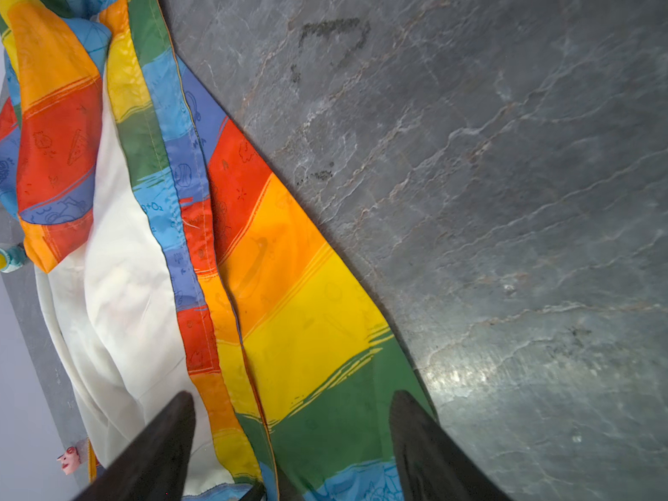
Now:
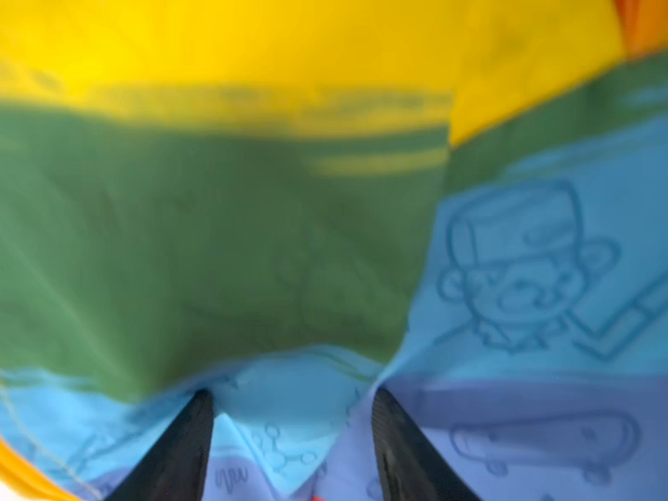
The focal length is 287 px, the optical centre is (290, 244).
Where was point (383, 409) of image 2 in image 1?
on the gripper
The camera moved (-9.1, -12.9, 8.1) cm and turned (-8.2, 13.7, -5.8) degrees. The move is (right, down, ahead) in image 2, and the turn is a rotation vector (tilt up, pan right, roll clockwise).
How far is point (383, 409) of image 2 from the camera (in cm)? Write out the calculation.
In image 1: it moves with the camera, so can't triangulate
Depth: about 8.1 cm
